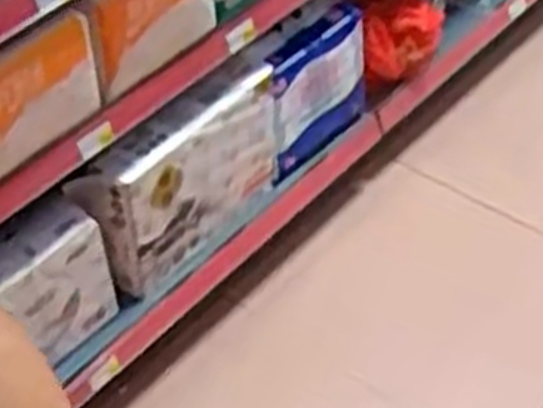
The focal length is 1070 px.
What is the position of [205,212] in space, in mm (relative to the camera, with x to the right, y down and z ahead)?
(-109, 15, 1761)

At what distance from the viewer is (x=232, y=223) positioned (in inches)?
72.72

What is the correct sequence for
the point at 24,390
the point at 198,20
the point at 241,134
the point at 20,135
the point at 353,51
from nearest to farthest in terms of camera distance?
1. the point at 24,390
2. the point at 20,135
3. the point at 198,20
4. the point at 241,134
5. the point at 353,51

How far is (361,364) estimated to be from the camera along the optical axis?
229.1 centimetres

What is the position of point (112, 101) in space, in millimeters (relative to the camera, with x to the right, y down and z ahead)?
(-216, -139, 1451)

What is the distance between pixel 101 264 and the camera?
1639 millimetres

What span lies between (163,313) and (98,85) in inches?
20.59

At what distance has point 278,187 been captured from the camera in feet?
6.335

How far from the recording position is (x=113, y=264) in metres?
1.651

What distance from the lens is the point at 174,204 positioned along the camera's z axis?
5.459 ft

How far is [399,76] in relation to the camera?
2.041 meters

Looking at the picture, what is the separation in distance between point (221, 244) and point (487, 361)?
2.196ft

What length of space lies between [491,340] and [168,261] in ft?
2.523

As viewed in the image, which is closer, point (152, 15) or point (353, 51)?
point (152, 15)

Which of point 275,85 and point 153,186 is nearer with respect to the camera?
point 153,186

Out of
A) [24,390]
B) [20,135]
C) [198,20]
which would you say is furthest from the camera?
[198,20]

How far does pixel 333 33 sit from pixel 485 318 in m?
0.682

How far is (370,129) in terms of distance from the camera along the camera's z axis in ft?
6.623

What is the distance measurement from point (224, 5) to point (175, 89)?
14.4 cm

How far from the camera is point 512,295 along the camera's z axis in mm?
2117

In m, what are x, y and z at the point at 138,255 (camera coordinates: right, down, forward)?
(-0.206, 0.080, 1.649)

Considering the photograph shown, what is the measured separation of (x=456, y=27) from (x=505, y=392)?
75.8 cm

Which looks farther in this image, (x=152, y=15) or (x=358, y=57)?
(x=358, y=57)
